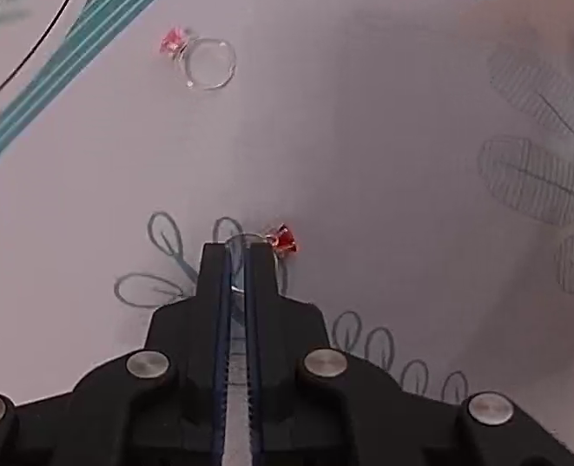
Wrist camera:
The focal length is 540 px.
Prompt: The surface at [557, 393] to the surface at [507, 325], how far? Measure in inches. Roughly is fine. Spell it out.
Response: one inch

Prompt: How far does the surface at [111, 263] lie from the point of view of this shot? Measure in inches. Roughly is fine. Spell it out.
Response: six inches

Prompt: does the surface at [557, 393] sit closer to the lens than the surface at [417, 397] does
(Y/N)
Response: N

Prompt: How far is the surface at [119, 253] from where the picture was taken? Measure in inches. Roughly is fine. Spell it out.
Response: six inches

